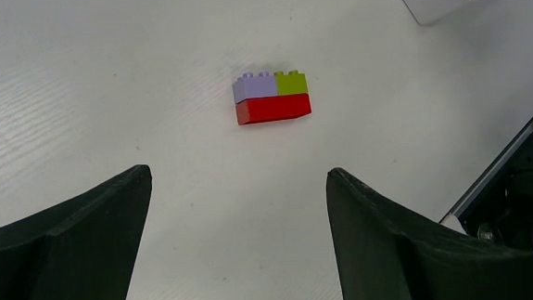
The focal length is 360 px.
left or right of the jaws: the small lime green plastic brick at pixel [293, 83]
Right
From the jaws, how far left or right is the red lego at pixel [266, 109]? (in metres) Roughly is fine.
0.02 metres right
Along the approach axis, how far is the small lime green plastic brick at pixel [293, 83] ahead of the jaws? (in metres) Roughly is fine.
0.17 metres
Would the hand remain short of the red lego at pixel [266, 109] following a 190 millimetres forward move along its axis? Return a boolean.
False
